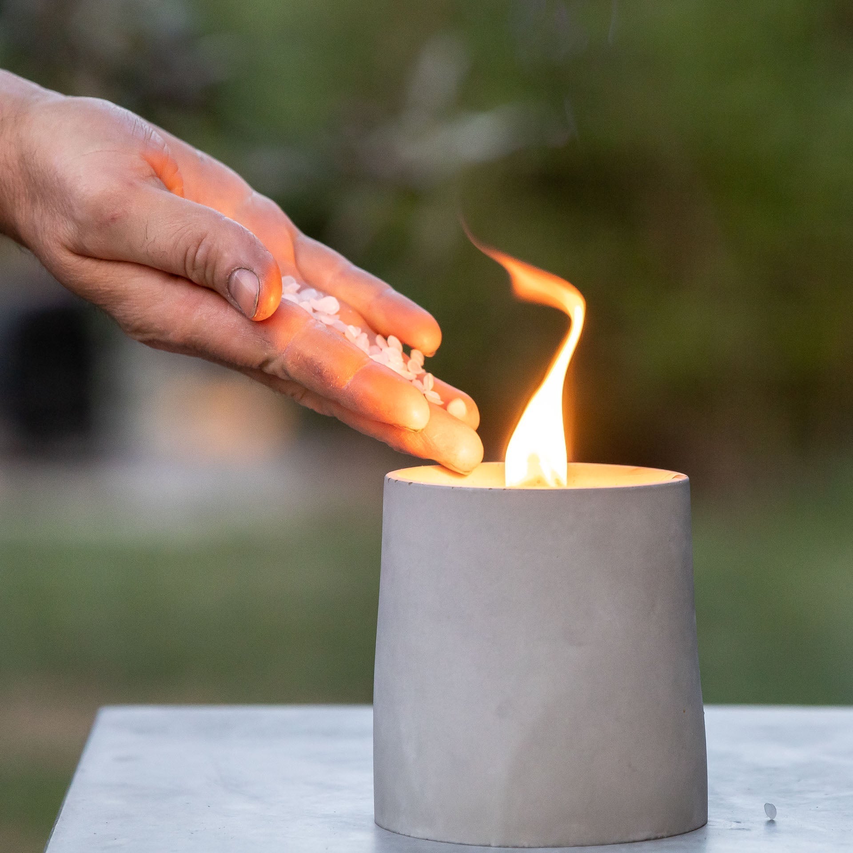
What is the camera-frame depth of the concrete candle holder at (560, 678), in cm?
122.2
